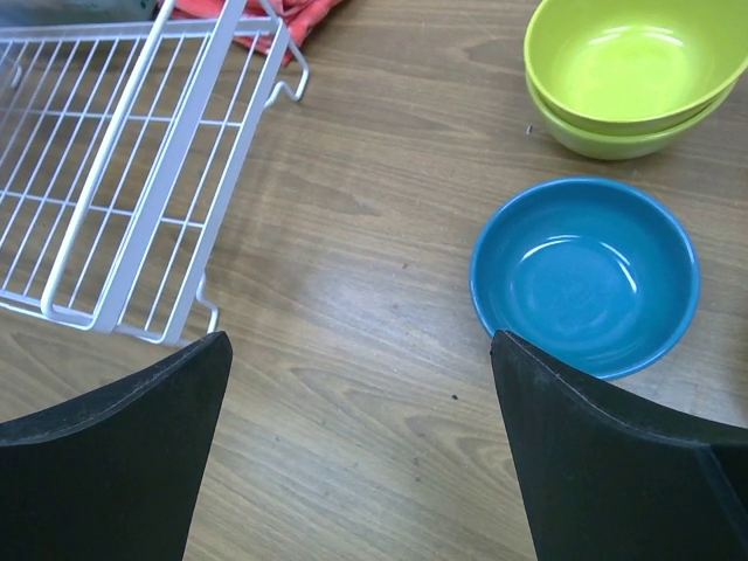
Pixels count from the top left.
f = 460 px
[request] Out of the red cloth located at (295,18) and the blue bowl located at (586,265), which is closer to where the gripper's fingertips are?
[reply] The blue bowl
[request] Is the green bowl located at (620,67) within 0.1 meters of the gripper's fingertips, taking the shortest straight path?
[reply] No
